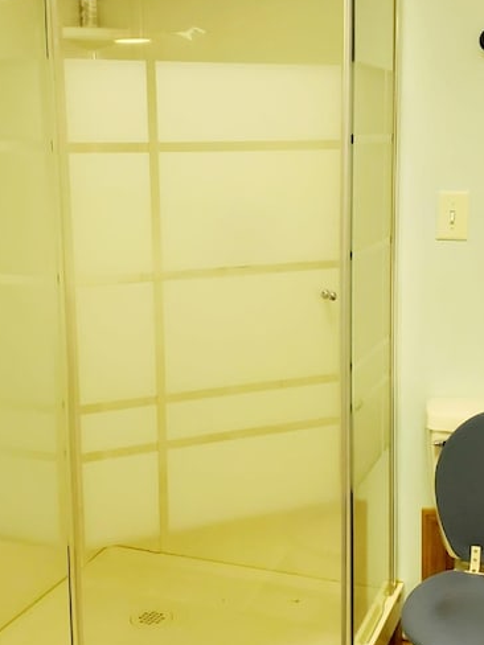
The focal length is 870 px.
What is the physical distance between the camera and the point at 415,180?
7.31 ft

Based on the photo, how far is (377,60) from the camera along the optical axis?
205 cm

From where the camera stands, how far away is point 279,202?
213 centimetres

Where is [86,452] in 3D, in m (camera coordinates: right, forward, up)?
(-0.35, 1.94, -0.29)

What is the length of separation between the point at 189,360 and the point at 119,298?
293 mm

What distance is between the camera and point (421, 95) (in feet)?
7.19

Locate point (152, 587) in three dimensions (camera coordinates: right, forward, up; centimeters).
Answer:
(-23, 224, -67)

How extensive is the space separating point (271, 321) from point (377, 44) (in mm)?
717

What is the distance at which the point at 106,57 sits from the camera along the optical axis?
199 cm

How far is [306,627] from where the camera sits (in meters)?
2.11

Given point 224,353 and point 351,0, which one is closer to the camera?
point 351,0

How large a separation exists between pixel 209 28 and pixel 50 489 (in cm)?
117

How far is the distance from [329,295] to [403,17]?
75 centimetres

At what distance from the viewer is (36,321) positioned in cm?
185

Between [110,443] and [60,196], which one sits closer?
[60,196]

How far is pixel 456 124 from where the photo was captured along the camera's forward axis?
7.12ft

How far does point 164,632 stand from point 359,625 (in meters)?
0.47

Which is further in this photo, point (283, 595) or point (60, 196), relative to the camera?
point (283, 595)

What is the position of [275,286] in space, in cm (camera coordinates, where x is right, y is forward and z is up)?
(8, 217, 9)

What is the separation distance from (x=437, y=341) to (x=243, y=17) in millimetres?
959

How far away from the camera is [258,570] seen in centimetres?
232
